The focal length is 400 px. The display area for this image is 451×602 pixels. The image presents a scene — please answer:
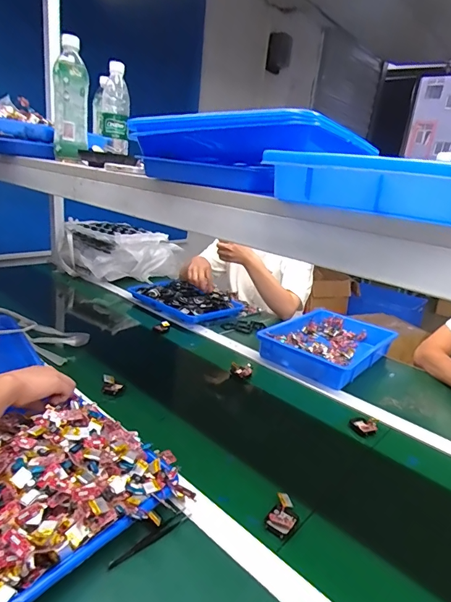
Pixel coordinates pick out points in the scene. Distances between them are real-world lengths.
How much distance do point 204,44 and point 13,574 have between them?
2465mm

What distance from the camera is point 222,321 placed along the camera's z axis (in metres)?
1.143

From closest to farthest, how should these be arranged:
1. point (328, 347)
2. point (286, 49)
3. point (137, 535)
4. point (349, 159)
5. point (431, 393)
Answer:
point (349, 159) < point (137, 535) < point (431, 393) < point (328, 347) < point (286, 49)

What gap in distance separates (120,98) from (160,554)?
2.876 feet

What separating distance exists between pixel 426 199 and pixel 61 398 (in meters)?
0.576

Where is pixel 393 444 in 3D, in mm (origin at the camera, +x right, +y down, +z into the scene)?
(303, 259, 714)

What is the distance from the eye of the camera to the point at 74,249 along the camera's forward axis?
1.416 m

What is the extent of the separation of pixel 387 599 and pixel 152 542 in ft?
0.909

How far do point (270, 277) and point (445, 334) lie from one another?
1.583 ft

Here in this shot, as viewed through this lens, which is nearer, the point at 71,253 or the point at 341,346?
the point at 341,346

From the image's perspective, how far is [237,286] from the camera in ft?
4.571

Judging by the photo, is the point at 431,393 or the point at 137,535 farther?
the point at 431,393

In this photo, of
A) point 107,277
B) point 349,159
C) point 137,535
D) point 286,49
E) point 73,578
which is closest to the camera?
point 349,159

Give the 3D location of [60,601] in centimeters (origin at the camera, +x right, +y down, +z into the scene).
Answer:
(-17.0, 31.0, 40.8)

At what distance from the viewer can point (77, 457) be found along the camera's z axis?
51.2cm

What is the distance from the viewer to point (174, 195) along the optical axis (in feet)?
1.623

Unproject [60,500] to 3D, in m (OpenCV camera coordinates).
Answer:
(-0.189, 0.228, 0.454)

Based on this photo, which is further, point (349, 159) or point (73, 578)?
point (73, 578)

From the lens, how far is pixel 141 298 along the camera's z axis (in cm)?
122.5

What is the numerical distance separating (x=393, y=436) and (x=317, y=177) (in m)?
0.571

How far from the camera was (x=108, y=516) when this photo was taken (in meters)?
0.458

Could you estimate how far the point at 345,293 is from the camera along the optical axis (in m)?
2.744

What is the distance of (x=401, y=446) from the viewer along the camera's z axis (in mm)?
708
